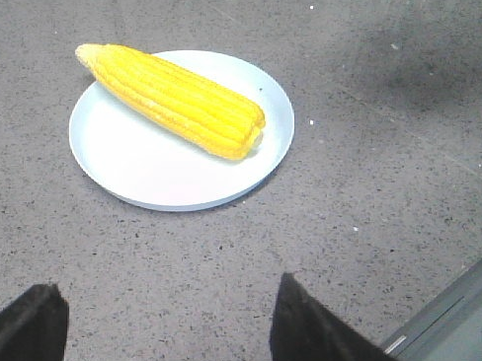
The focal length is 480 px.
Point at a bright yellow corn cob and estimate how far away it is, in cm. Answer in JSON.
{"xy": [204, 112], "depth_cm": 36.9}
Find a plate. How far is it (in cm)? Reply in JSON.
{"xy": [136, 160], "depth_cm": 39.5}
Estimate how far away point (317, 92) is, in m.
0.438
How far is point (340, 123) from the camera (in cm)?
41.1
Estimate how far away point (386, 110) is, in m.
0.416
